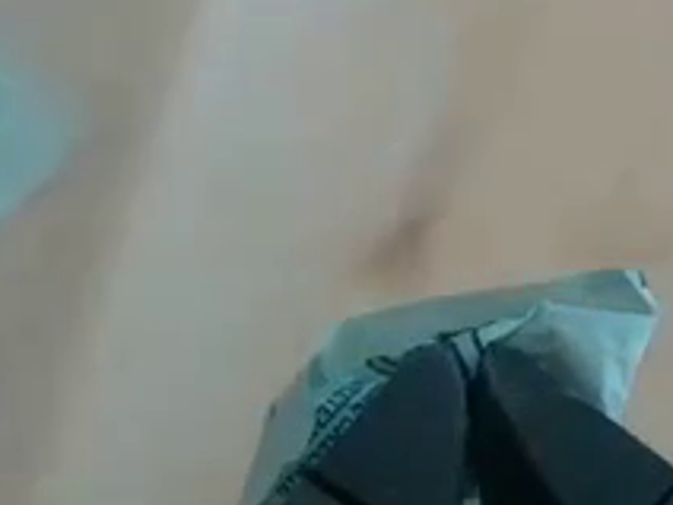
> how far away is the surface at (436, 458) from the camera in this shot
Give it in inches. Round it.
The camera is 3 in from the surface at (436, 458).
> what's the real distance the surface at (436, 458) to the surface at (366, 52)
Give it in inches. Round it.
4 in
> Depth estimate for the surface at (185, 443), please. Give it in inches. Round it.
It's 6 in away.
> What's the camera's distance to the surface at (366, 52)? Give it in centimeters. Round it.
About 17 cm from the camera.
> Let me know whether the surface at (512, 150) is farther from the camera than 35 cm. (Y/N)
N
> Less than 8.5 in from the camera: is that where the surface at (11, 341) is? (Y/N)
Y
